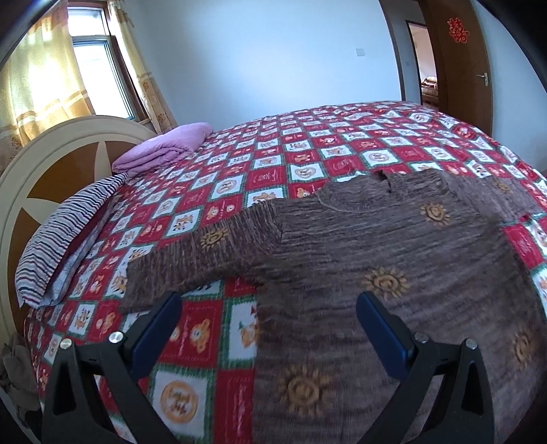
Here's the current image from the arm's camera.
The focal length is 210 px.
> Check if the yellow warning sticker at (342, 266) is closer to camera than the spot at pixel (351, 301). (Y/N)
No yellow warning sticker in this image
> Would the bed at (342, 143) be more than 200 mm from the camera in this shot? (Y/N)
Y
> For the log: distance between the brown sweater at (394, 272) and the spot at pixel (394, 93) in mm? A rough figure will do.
2458
